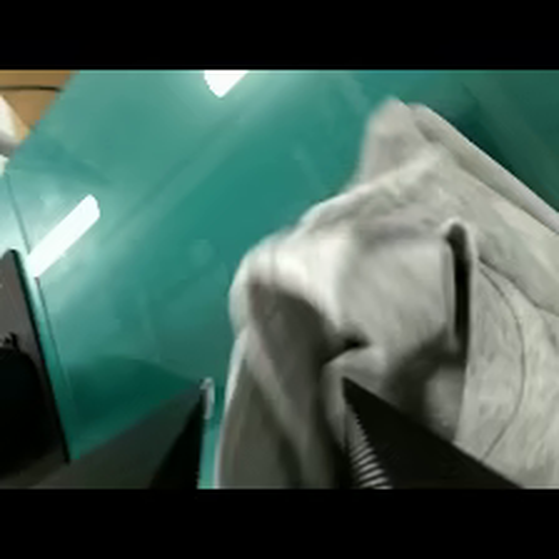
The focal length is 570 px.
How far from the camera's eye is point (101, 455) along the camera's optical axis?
0.118m

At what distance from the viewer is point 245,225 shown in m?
0.400

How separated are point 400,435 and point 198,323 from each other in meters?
0.298

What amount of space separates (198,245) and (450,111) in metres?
0.192

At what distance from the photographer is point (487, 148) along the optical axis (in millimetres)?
307

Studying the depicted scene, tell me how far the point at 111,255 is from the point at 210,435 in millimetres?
185

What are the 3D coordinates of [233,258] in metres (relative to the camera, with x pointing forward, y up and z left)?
(0.402, 0.037, 0.007)

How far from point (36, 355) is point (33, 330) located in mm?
25

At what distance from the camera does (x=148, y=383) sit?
0.437 metres

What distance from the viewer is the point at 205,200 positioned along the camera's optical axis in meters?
0.426

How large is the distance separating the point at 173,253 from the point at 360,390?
305 millimetres

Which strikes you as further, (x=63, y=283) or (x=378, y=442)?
(x=63, y=283)

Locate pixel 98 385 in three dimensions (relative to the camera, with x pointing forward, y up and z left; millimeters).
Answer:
(471, -62, 119)

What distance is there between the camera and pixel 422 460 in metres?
0.112

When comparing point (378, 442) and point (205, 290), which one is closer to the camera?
point (378, 442)

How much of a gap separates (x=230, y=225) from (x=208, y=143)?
0.241ft

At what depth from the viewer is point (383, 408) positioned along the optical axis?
140 mm

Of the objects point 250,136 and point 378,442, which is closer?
point 378,442

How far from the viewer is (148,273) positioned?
45.4 centimetres

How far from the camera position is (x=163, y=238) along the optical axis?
44.8cm

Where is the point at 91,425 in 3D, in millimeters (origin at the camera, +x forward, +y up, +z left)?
(470, -95, 125)
